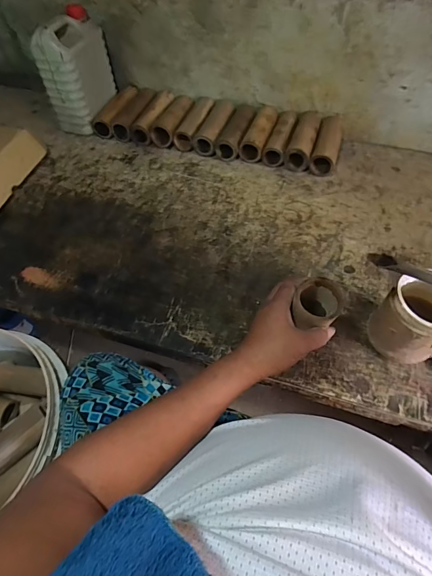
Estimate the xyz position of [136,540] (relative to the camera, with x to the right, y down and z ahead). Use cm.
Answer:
(-4.5, 14.3, 20.6)

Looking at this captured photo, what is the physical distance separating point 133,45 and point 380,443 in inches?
41.20

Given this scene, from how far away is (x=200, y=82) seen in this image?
968mm

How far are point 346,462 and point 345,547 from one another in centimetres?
7.7

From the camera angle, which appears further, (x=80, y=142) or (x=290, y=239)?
(x=80, y=142)

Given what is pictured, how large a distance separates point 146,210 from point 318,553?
698 millimetres

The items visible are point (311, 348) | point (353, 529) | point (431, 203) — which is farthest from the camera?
point (431, 203)

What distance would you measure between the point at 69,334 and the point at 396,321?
1048mm

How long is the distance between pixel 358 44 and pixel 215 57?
0.326 metres

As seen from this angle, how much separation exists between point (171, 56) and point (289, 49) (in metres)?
0.291

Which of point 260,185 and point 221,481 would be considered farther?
point 260,185

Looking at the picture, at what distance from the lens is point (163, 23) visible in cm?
86.5

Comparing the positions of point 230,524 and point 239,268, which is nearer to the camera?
point 230,524

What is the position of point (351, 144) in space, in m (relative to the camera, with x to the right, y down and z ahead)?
(0.340, -0.361, 0.939)

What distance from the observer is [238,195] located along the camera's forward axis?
2.712 ft

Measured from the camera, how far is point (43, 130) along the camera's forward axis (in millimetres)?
1032

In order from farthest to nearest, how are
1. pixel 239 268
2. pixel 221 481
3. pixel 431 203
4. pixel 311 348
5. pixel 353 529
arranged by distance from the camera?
pixel 431 203, pixel 239 268, pixel 311 348, pixel 221 481, pixel 353 529

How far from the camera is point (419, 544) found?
277 mm

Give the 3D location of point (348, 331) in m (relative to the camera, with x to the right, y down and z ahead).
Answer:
(0.221, 0.073, 0.615)

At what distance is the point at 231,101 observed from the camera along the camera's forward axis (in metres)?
0.975

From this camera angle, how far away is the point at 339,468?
1.073ft

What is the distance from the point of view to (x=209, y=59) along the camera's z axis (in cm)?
91.2

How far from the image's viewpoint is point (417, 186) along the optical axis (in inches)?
32.85
